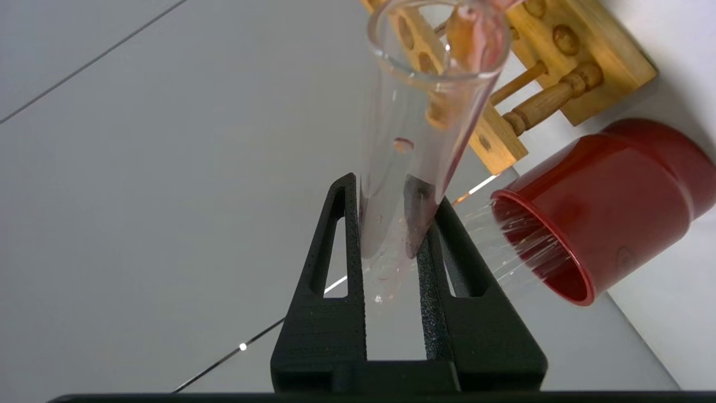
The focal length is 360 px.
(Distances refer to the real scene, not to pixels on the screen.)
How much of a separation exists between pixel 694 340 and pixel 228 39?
565 mm

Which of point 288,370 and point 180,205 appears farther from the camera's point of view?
point 180,205

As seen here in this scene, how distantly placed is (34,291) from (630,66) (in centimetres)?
59.8

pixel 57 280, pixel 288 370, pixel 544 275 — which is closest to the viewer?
pixel 288 370

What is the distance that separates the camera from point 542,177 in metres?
0.203

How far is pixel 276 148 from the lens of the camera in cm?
42.5

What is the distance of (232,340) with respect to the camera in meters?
0.408

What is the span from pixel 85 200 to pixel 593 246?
51.2 centimetres

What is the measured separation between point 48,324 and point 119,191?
0.172 m

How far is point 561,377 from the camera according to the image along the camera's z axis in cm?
38.2

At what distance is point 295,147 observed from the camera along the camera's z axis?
42.4cm

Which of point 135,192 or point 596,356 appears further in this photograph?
point 135,192

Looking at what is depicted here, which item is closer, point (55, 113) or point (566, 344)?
point (566, 344)

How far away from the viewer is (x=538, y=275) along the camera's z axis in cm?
24.5

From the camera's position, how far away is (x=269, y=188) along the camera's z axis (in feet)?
1.383

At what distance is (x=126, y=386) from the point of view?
16.06 inches

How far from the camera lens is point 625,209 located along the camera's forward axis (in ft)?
0.606

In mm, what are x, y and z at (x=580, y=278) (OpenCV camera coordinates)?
(140, 49, 221)

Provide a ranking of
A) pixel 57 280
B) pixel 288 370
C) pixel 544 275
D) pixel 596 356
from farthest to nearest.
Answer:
pixel 57 280, pixel 596 356, pixel 544 275, pixel 288 370

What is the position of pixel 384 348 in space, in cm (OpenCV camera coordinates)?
(3.3, 16.5, 39.7)

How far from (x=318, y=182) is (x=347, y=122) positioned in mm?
78

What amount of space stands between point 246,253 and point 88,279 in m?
0.192

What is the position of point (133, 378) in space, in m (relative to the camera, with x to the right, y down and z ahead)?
(-0.252, 0.205, 0.408)
